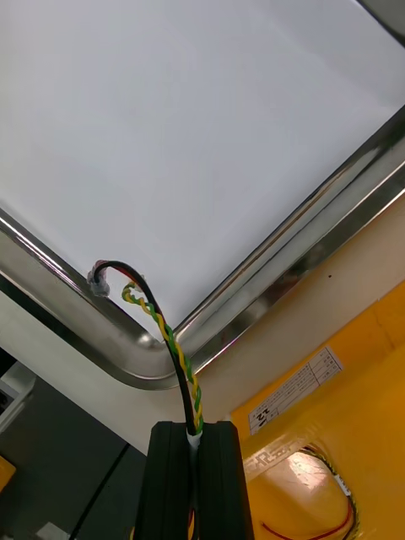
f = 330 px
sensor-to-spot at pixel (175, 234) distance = 20 centimeters.
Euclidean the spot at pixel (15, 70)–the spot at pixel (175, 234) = 13 centimeters.
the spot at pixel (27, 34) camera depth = 18 centimeters.
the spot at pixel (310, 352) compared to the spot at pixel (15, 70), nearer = The spot at pixel (15, 70).
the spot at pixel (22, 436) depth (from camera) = 61 centimeters.
